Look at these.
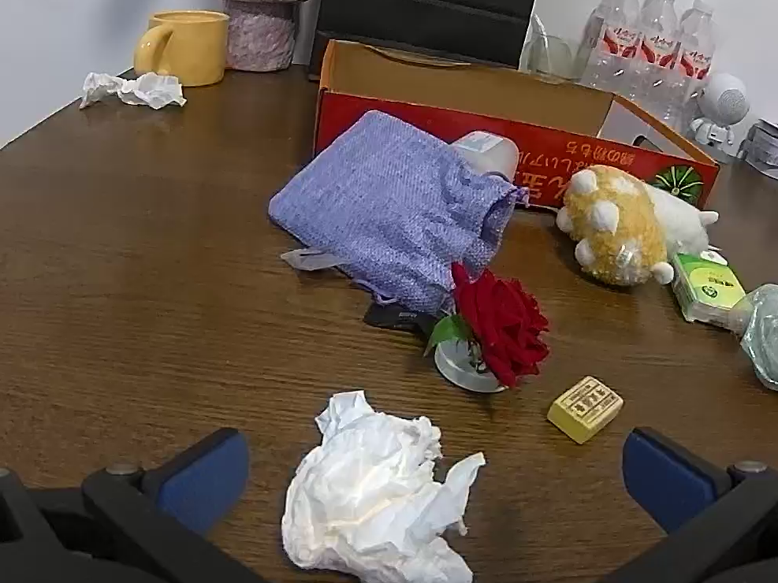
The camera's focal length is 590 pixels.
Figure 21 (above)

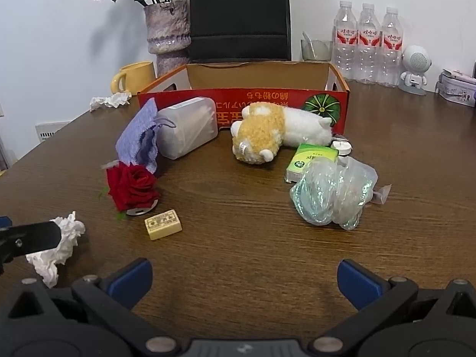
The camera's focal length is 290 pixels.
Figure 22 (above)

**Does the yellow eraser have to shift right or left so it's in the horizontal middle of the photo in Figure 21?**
left

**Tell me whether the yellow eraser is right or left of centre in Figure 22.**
left

